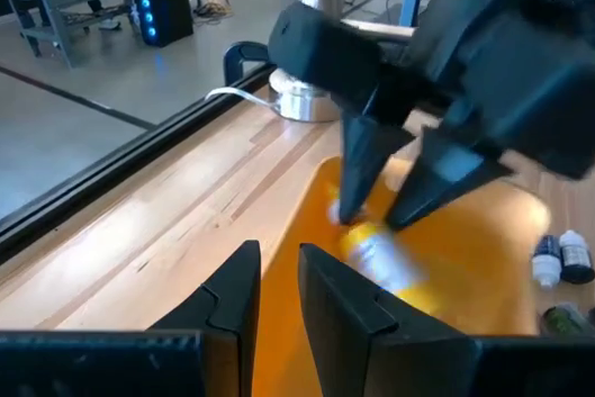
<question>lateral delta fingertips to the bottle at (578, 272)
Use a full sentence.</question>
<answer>To be in line with the bottle at (578, 272), the fingertips should slide 225 mm right.</answer>
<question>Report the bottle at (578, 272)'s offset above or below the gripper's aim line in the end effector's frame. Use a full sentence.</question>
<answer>For the arm to point straight at the bottle at (578, 272), its up/down shift in the gripper's own frame is 84 mm down.</answer>
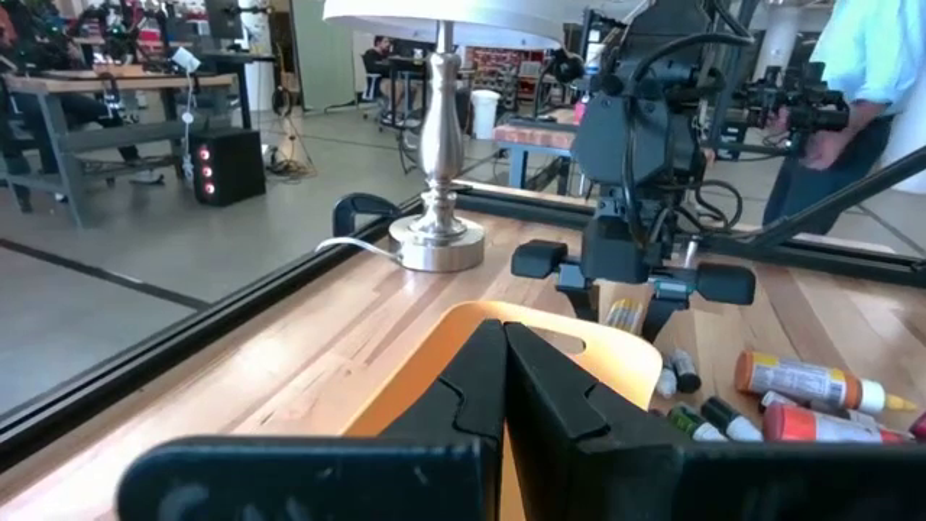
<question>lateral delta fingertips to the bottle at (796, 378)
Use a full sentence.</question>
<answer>To be in line with the bottle at (796, 378), the fingertips should slide 250 mm right.</answer>
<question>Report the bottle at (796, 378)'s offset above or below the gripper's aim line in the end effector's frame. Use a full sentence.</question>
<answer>For the arm to point straight at the bottle at (796, 378), its up/down shift in the gripper's own frame is 154 mm down.</answer>
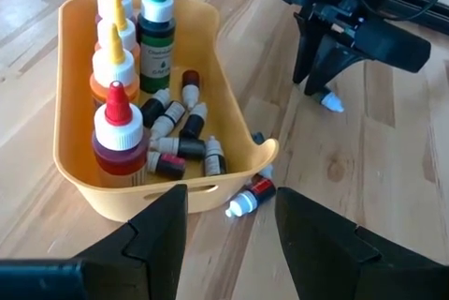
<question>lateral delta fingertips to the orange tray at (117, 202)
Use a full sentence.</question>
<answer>To be in line with the orange tray, the fingertips should slide 66 mm left.</answer>
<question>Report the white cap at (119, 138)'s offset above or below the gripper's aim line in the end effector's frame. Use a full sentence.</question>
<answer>For the arm to point straight at the white cap at (119, 138), its up/down shift in the gripper's own frame is 2 mm up.</answer>
